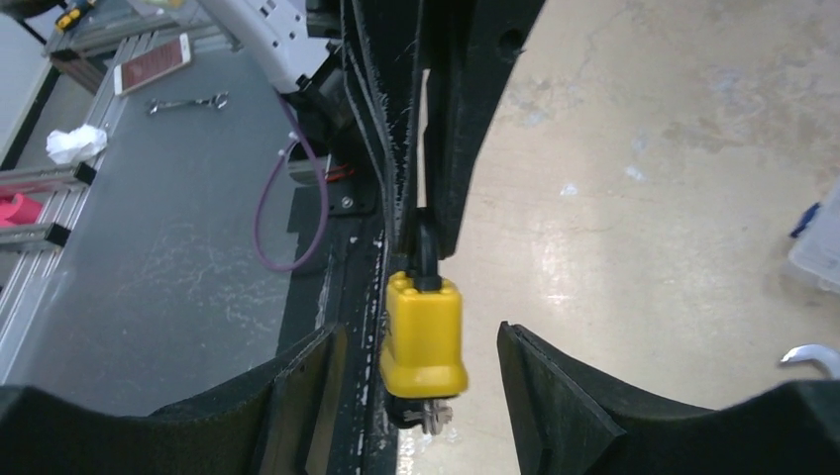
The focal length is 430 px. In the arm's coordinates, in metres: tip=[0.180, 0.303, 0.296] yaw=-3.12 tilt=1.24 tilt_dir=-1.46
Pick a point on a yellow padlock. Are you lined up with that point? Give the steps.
Yellow padlock: pixel (421, 363)
Going straight down, the gripper lands at: (420, 348)
Error right in the picture ≈ 0.001 m
Error up in the picture ≈ -0.006 m
Picture right, in the arm's axes = (cos(yaw), sin(yaw)) = (cos(-3.12), sin(-3.12)) = (-1.000, -0.022)
Picture up, in the arm's axes = (-sin(yaw), cos(yaw)) = (0.022, -1.000)
Move = error right × picture right + error up × picture up = 0.001 × (-1.000, -0.022) + (-0.006) × (0.022, -1.000) = (-0.001, 0.006) m
New position = tip + move = (0.180, 0.303) + (-0.001, 0.006) = (0.179, 0.309) m
Distance to move = √((-0.001)² + 0.006²) = 0.006 m
Lined up (within 0.02 m)? 0.006 < 0.02, so yes
